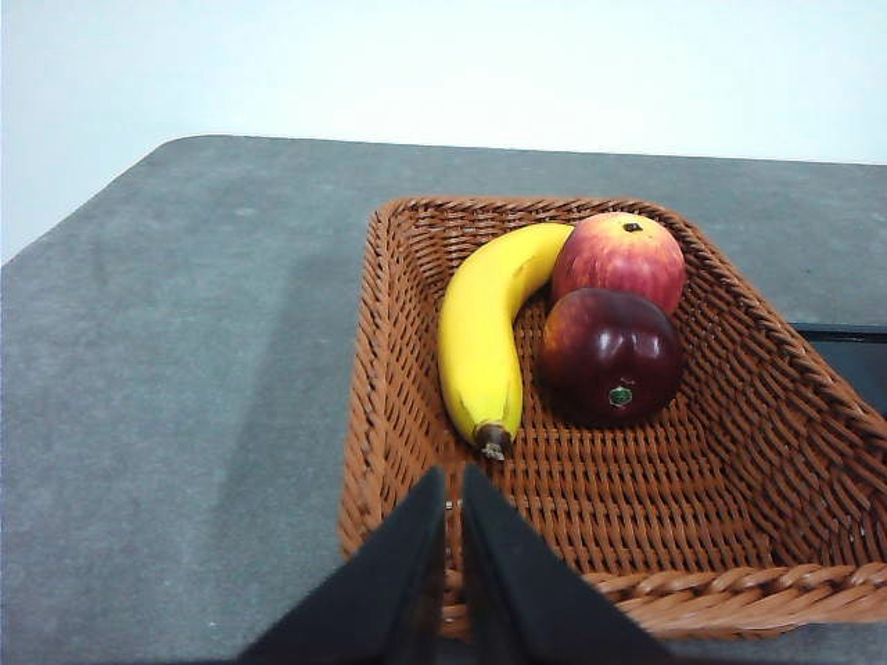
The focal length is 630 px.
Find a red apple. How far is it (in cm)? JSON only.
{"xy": [620, 255], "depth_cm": 31.8}
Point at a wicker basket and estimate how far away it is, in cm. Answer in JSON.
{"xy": [776, 457], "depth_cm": 25.8}
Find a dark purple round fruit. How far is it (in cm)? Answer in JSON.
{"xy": [610, 356], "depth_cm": 27.0}
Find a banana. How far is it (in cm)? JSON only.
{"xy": [485, 327], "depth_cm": 29.5}
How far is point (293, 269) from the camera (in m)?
0.43
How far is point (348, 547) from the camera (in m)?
0.18
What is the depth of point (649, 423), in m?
0.30
